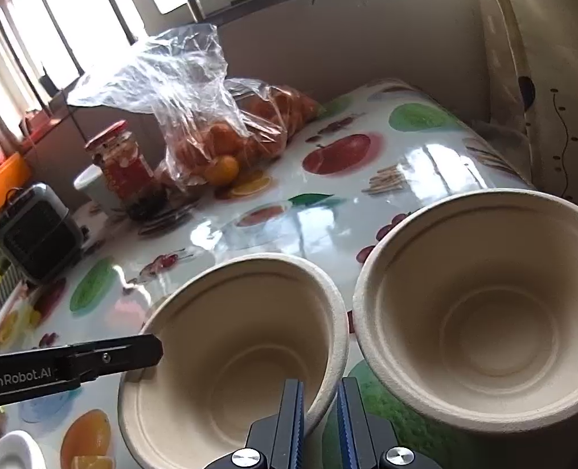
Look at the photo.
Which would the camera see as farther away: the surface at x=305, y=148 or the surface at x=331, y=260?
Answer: surface at x=305, y=148
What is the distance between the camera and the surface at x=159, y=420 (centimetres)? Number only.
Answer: 15.4
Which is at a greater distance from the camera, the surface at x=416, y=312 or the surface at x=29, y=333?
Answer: surface at x=29, y=333
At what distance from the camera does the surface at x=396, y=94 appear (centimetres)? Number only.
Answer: 45.7
